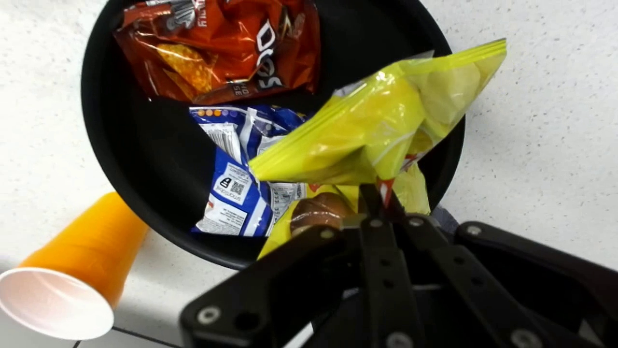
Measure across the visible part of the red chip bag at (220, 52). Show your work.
Physical size ≈ 13.4 cm
Edge pixels: (123, 52), (319, 52)
Apparent size = 319 - 123 = 196 px
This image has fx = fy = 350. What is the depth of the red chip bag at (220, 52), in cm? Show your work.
Depth = focal length · physical size / apparent size = 350 · 13.4 / 196 = 23.9 cm
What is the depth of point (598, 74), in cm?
28.6
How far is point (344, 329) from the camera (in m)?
0.081
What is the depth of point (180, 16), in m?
0.221
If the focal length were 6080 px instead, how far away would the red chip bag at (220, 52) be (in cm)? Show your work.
Depth = focal length · physical size / apparent size = 6080 · 13.4 / 196 = 415.7 cm
